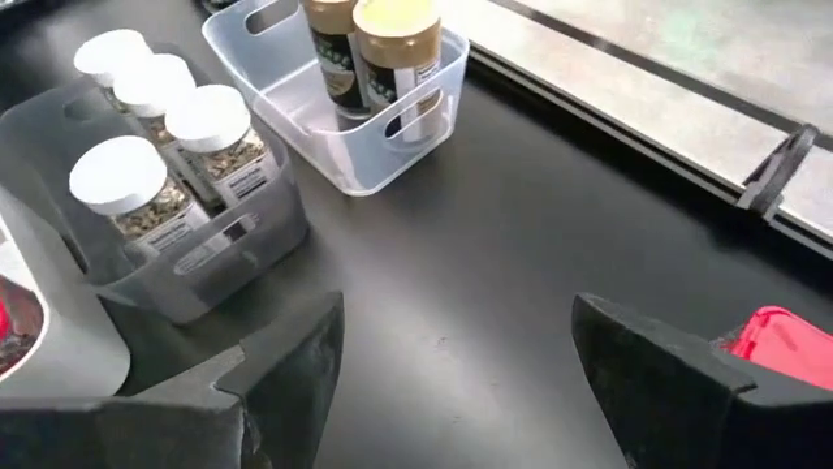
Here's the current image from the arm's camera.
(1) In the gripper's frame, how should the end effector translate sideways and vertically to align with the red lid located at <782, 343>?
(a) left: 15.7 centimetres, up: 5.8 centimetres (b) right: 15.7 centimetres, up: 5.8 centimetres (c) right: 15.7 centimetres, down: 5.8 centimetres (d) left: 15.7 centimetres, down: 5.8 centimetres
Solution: c
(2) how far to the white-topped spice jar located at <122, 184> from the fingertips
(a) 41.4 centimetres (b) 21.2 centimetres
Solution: b
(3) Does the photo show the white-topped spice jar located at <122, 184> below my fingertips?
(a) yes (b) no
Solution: b
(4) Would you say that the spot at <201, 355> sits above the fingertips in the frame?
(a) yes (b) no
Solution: b
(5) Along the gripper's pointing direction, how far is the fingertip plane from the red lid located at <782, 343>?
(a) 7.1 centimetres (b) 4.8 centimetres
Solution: a
